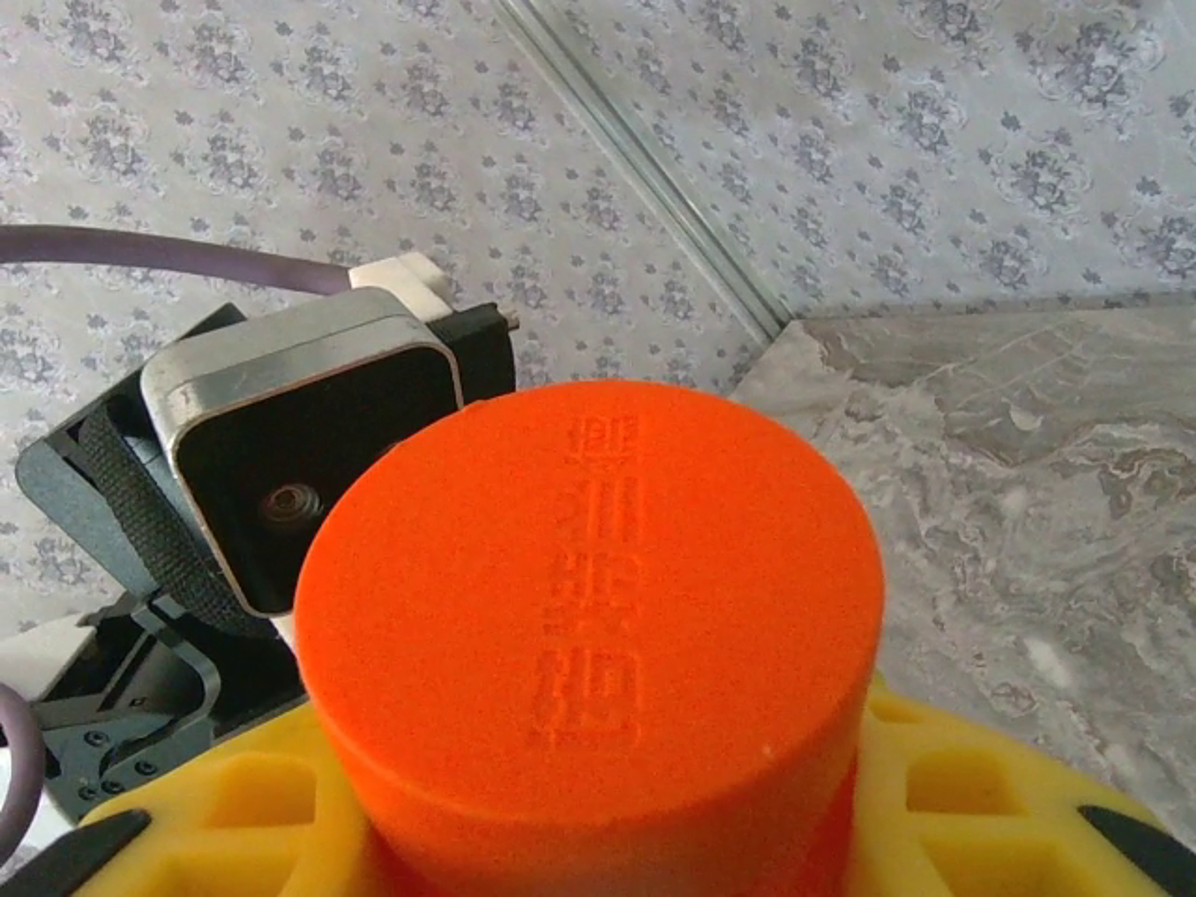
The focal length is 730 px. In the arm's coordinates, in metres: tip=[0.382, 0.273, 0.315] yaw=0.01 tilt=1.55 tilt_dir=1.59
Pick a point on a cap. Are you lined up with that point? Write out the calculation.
Cap: at (589, 600)
Going straight down, the gripper lands: below the picture
Error right in the picture ≈ 0.021 m
Error up in the picture ≈ -0.019 m (measured in the arm's xy plane; from this camera angle, the point appears above the landing spot)
Picture right, in the arm's axes = (cos(yaw), sin(yaw)) = (cos(0.01), sin(0.01)) = (1.000, 0.010)
Picture up, in the arm's axes = (-sin(yaw), cos(yaw)) = (-0.010, 1.000)
Move = error right × picture right + error up × picture up = 0.021 × (1.000, 0.010) + (-0.019) × (-0.010, 1.000) = (0.021, -0.019) m
Target = tip + move = (0.382, 0.273) + (0.021, -0.019) = (0.403, 0.254) m
Distance to move = √(0.021² + (-0.019)²) = 0.028 m
Lined up (within 0.02 m)? 0.028 ≥ 0.02, so no
